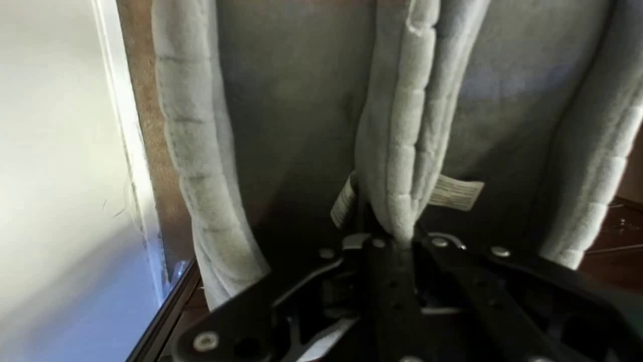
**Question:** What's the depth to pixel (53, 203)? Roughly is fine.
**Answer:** 0.71 m.

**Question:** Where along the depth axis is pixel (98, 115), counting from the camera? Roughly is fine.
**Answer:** 0.86 m or so.

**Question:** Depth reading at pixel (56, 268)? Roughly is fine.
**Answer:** Approximately 0.71 m.

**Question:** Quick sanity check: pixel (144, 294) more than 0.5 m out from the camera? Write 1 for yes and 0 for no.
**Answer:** 1

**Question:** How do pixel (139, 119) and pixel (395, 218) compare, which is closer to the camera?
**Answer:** Pixel (395, 218), I think.

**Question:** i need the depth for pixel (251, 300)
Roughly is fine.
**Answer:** Roughly 0.10 m from the viewpoint.

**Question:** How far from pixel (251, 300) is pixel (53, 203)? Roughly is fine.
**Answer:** 0.79 m or so.

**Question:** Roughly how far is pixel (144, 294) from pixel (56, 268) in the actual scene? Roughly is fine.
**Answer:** That's roughly 0.35 m.

